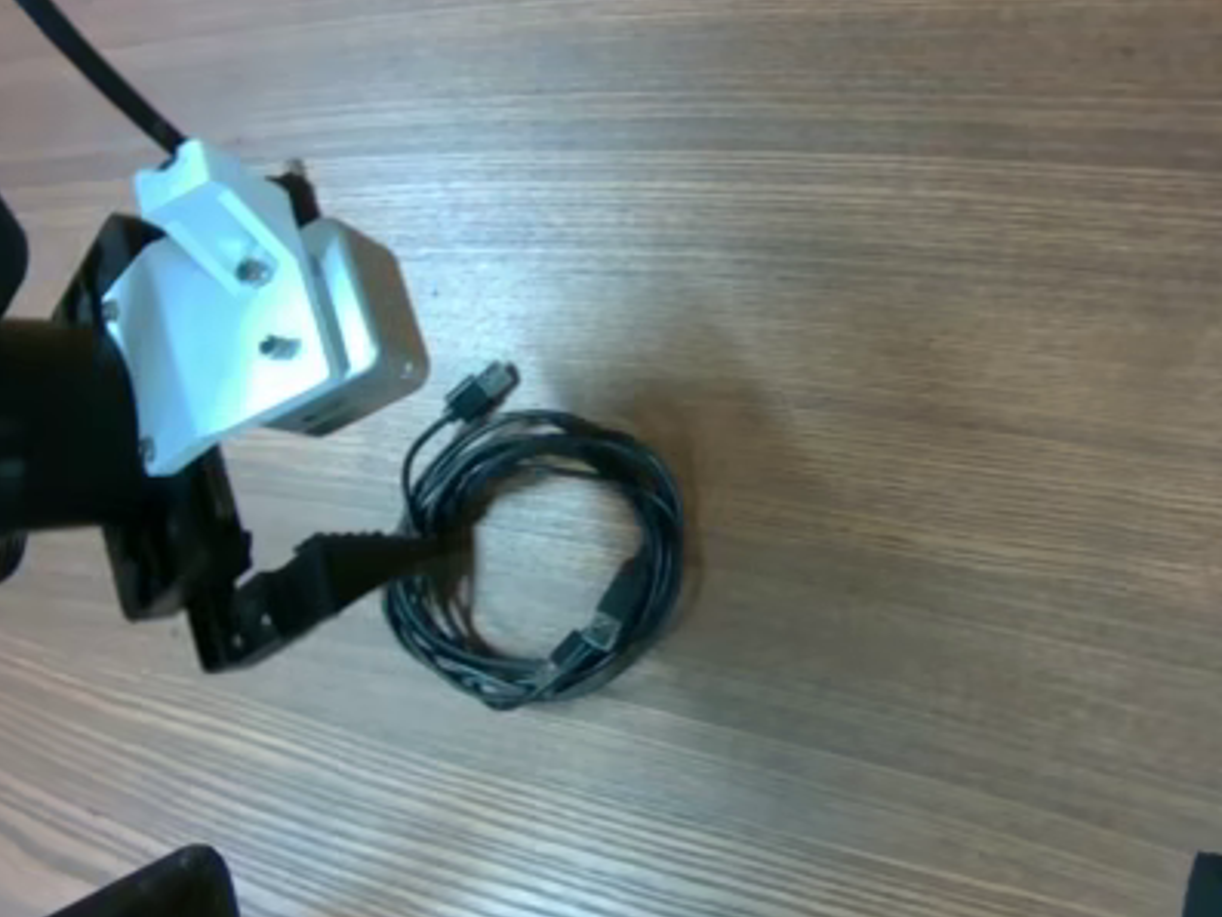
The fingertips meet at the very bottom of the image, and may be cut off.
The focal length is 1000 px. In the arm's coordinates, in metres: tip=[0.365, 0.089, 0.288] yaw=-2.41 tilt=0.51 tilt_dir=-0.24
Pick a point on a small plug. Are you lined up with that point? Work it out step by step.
Small plug: at (481, 389)
Going straight down, the gripper lands at: (963, 618)
Offset right in the picture ≈ -0.207 m
Offset up in the picture ≈ 0.094 m
Picture right, in the arm's axes = (cos(yaw), sin(yaw)) = (cos(-2.41), sin(-2.41)) = (-0.744, -0.668)
Picture up, in the arm's axes = (-sin(yaw), cos(yaw)) = (0.668, -0.744)
Move = offset right · picture right + offset up · picture up = -0.207 · (-0.744, -0.668) + 0.094 · (0.668, -0.744) = (0.217, 0.068) m
New position = tip + move = (0.365, 0.089) + (0.217, 0.068) = (0.582, 0.157) m
Length of the move = √(0.217² + 0.068²) = 0.227 m
Lined up (within 0.02 m)? 0.227 ≥ 0.02, so no
